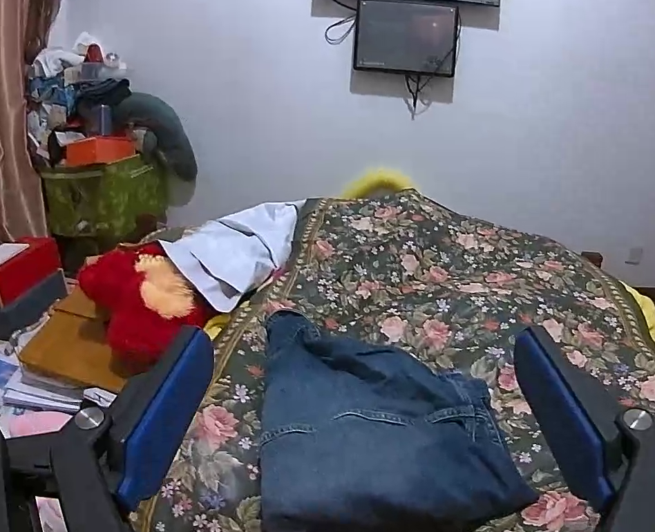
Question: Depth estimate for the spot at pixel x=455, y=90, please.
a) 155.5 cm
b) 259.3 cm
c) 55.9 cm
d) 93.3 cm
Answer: a)

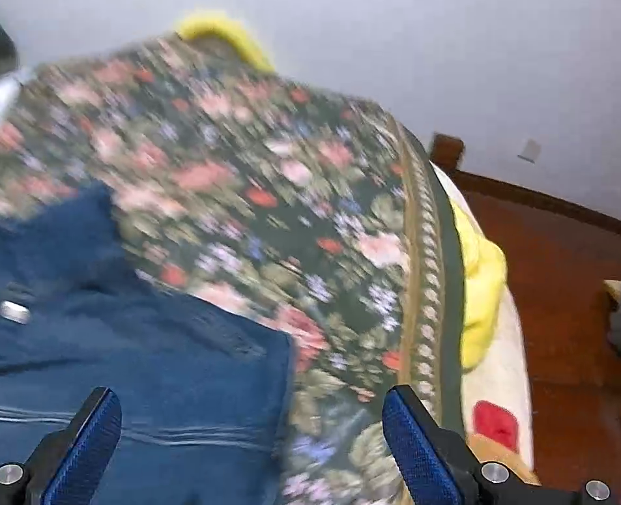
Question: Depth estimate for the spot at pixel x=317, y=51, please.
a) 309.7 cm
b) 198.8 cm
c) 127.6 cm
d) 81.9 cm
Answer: c)

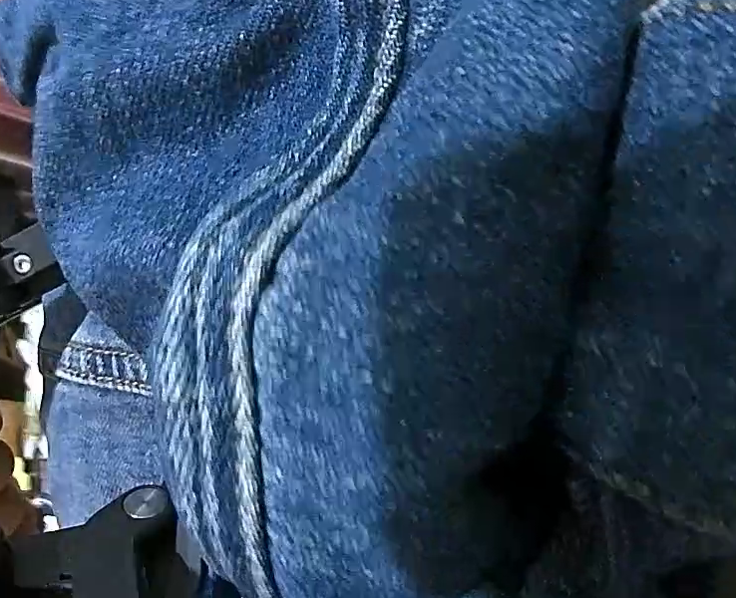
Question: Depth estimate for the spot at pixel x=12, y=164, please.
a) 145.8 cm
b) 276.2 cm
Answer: a)

